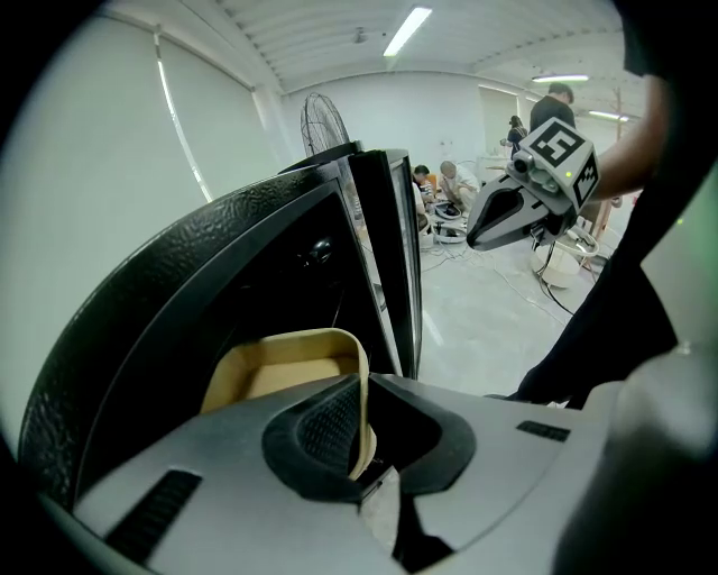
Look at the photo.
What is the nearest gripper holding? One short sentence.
It is gripping the edge of a yellowish tray.

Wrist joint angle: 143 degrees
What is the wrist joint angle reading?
143 degrees

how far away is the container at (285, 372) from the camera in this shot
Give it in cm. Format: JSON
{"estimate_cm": 15.5}

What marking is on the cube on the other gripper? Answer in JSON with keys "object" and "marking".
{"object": "cube", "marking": "black and white square fiducial-style pattern"}

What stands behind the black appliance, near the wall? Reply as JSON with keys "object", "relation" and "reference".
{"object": "fan", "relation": "behind", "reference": "black appliance"}

